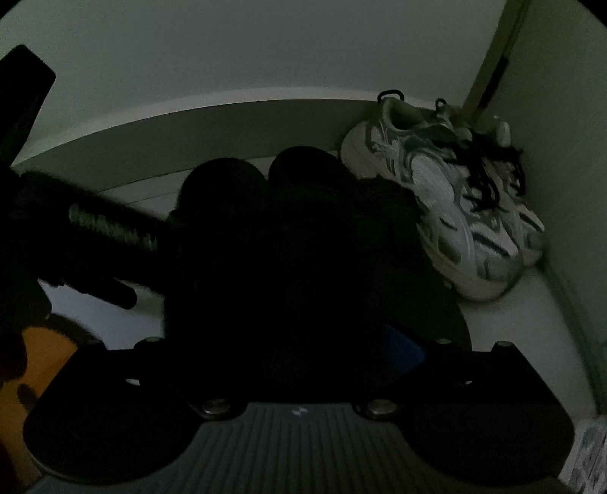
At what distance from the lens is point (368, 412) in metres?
0.056

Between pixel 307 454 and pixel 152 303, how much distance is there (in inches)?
10.00

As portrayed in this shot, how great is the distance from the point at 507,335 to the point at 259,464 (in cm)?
31.0

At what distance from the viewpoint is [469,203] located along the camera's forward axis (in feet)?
0.816

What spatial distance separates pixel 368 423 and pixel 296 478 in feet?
0.067

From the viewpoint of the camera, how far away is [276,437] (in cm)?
4.8

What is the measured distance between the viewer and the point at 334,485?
3.7 cm

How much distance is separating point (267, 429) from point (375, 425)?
0.023 meters

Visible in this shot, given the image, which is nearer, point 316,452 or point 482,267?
point 316,452

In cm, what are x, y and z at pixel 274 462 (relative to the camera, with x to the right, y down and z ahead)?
(-0.6, 3.7, 4.2)

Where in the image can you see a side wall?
[562,152]

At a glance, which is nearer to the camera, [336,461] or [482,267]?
[336,461]

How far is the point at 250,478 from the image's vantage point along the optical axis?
0.038m

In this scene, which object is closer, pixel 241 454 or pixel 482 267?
pixel 241 454

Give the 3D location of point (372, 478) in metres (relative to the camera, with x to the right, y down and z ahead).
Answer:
(0.011, 0.039, 0.038)

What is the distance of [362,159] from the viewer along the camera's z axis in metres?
0.292

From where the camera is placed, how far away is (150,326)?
23.3 cm

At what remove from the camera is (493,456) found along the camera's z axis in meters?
0.035
